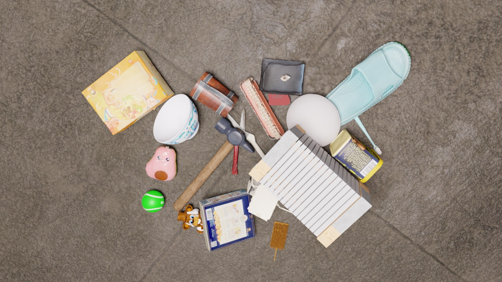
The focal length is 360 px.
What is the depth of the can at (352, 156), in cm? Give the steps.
Endpoints: (336, 137), (375, 172)
Actual size ≈ 13.7 cm
Size in pixels = √((375 - 336)² + (172 - 137)²) = 52 px
Depth = focal length × actual size / size in pixels = 360 × 13.7 / 52 = 94.8 cm
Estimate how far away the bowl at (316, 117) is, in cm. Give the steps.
Endpoints: (290, 104), (339, 130)
Actual size ≈ 14.7 cm
Size in pixels = √((339 - 290)² + (130 - 104)²) = 55 px
Depth = focal length × actual size / size in pixels = 360 × 14.7 / 55 = 96.2 cm
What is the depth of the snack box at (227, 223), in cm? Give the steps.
Endpoints: (203, 228), (253, 216)
Actual size ≈ 14.6 cm
Size in pixels = √((253 - 203)² + (228 - 216)²) = 51 px
Depth = focal length × actual size / size in pixels = 360 × 14.6 / 51 = 103.1 cm
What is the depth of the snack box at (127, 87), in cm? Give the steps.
Endpoints: (97, 114), (157, 70)
Actual size ≈ 20.5 cm
Size in pixels = √((157 - 97)² + (114 - 70)²) = 74 px
Depth = focal length × actual size / size in pixels = 360 × 20.5 / 74 = 99.7 cm
